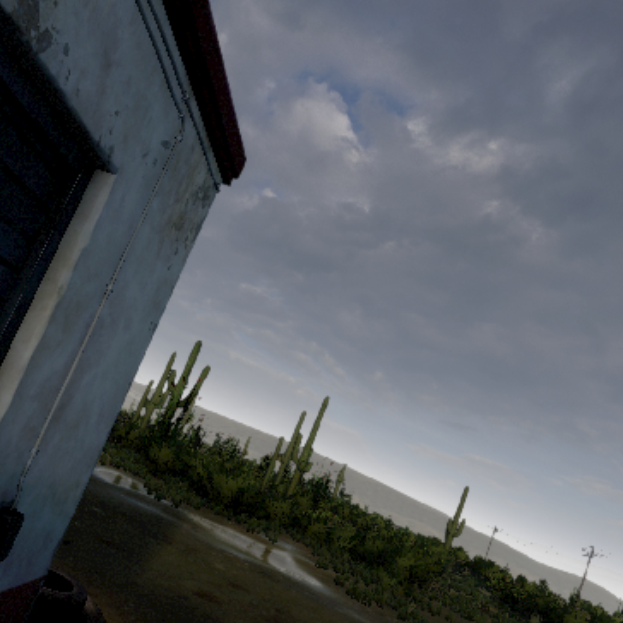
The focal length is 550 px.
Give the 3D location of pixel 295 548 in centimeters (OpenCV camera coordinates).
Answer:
(-70, 936, 2105)

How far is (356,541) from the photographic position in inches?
1006

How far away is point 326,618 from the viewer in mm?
10752

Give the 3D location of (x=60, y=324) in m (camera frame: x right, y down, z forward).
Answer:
(-1.29, 0.07, 2.65)

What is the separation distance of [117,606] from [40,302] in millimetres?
5394

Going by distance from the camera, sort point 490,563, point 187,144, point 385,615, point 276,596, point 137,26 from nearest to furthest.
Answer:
point 137,26, point 187,144, point 276,596, point 385,615, point 490,563

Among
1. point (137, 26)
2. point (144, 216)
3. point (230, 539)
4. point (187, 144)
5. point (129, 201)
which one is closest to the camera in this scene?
point (137, 26)

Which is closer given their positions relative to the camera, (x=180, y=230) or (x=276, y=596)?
(x=180, y=230)

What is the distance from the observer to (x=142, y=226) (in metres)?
3.21

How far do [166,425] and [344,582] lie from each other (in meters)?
15.6

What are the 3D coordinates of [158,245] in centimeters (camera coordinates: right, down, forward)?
(-101, -42, 351)

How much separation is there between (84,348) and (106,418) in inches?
32.3

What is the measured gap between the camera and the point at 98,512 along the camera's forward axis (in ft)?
36.7

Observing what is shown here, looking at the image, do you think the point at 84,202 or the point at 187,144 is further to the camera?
the point at 187,144

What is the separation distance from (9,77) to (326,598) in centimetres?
1381

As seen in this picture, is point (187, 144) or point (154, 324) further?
point (154, 324)

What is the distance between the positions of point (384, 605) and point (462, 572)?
123 feet

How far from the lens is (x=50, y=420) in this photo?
2.81 meters

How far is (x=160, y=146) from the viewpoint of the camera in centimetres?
310

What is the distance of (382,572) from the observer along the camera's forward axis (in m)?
20.9

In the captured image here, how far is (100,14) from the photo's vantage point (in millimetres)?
2238

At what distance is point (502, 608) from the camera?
31.5 m

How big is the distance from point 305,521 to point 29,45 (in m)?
25.7
